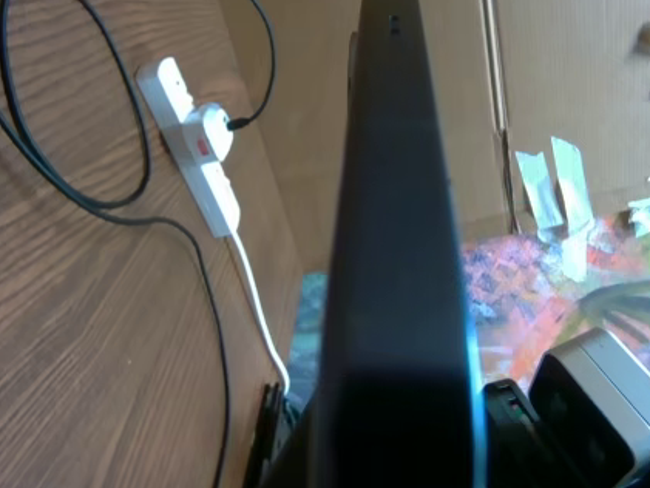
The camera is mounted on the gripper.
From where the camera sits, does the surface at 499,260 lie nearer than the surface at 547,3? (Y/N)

N

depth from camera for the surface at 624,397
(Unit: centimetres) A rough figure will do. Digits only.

15

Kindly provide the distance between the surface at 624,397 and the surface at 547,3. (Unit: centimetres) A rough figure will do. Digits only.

86

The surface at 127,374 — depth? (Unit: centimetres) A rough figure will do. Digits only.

38

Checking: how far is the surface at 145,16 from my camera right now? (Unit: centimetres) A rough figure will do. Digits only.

54

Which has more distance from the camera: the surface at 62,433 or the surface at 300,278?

surface at 300,278

